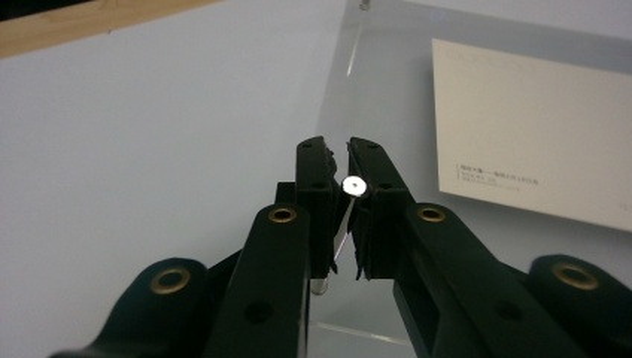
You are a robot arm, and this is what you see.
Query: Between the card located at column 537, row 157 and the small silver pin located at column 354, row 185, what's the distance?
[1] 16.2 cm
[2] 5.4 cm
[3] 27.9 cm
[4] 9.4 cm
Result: [1] 16.2 cm
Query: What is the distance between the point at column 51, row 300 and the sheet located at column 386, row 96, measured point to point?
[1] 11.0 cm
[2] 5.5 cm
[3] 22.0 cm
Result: [3] 22.0 cm
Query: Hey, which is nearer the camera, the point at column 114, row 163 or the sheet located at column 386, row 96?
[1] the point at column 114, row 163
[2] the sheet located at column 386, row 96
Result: [1] the point at column 114, row 163
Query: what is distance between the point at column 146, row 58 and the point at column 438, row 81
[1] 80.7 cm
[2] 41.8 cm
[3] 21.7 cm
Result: [3] 21.7 cm
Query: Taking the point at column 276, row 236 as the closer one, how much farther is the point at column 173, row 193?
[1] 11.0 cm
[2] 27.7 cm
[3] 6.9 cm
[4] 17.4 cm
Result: [1] 11.0 cm
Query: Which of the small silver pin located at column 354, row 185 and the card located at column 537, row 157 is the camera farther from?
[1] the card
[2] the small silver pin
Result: [1] the card
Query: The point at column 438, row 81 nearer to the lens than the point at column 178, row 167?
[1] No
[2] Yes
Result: [1] No
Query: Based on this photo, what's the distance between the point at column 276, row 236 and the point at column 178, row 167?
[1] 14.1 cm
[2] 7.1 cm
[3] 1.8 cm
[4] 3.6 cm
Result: [1] 14.1 cm
